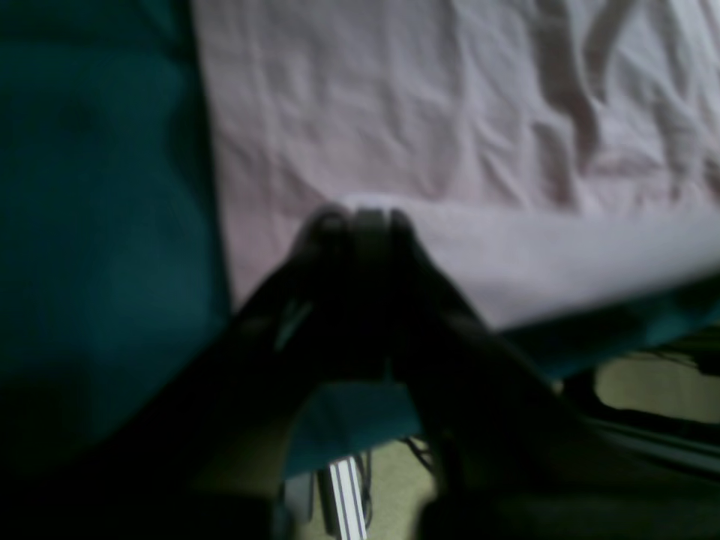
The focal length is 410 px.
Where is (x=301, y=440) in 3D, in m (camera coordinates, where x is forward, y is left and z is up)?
(0.181, 0.026, -0.076)

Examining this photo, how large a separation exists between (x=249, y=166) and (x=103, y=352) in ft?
0.31

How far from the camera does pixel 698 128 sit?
33.4 centimetres

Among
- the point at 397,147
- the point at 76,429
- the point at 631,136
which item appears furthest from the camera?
the point at 631,136

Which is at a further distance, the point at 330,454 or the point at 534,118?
the point at 534,118

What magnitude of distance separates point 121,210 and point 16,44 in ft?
0.23

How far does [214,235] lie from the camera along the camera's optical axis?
0.17 metres

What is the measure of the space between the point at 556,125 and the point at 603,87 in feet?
0.21

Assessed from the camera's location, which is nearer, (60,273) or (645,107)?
(60,273)

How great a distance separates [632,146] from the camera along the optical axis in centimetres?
29.8

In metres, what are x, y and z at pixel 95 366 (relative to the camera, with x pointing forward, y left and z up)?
(0.152, 0.098, -0.036)

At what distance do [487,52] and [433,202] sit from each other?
4.46 inches

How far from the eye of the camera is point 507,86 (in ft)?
0.85

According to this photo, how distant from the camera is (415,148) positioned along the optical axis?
0.22 m

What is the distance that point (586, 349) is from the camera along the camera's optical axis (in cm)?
26.3

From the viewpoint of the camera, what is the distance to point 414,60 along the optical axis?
22.9 cm

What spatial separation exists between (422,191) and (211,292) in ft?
0.39

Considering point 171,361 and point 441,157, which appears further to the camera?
point 441,157

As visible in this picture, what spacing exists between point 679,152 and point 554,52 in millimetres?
137

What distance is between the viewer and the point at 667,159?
12.18 inches

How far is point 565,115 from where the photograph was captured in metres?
0.28

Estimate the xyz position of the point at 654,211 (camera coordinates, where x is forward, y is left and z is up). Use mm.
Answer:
(296, -217, 43)

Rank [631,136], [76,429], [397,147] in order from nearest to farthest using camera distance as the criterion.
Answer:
[76,429] → [397,147] → [631,136]
